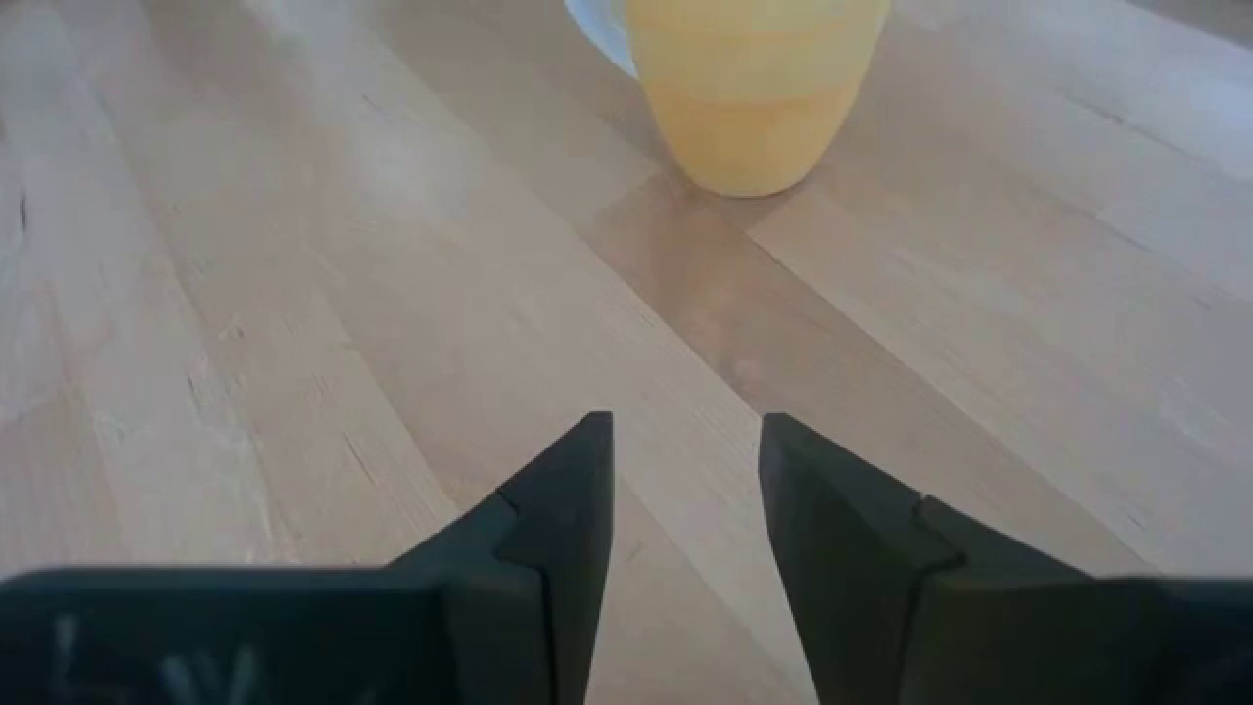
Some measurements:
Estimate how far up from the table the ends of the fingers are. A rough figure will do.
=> 84 mm.
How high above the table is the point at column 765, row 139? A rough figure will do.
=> 36 mm.
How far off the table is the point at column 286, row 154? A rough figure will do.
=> 0 mm.
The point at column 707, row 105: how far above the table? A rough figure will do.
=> 51 mm.
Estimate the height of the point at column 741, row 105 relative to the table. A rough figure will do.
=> 53 mm.
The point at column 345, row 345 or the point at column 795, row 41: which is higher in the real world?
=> The point at column 795, row 41.
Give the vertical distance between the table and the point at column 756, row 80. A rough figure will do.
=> 62 mm.
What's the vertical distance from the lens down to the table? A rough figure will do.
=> 187 mm.
